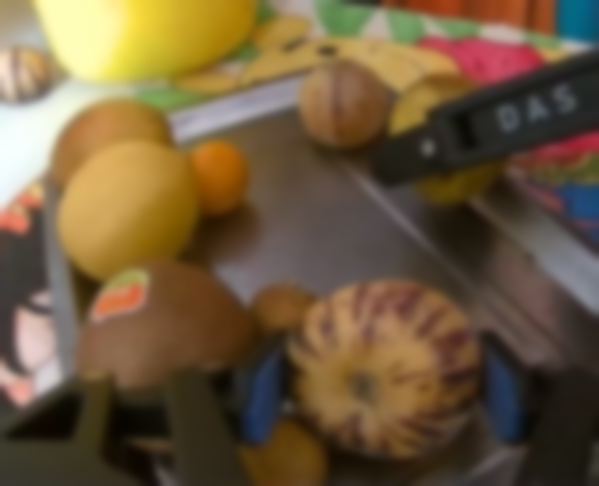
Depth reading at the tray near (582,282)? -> Approximately 19.1 centimetres.
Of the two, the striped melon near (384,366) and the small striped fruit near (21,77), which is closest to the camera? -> The striped melon.
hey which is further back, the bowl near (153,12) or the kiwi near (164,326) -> The bowl.
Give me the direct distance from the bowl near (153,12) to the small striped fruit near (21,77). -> Approximately 13.4 centimetres.
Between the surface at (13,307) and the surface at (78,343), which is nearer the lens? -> The surface at (78,343).
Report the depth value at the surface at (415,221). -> Approximately 23.7 centimetres.
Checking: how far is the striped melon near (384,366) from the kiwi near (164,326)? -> Approximately 6.1 centimetres.
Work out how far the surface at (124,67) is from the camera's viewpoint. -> Approximately 35.4 centimetres.
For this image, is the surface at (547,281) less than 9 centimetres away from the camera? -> No.
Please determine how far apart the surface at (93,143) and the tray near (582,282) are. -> Approximately 21.8 centimetres.
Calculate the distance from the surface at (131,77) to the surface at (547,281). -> Approximately 30.5 centimetres.
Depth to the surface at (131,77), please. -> Approximately 36.2 centimetres.
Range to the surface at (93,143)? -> Approximately 23.3 centimetres.
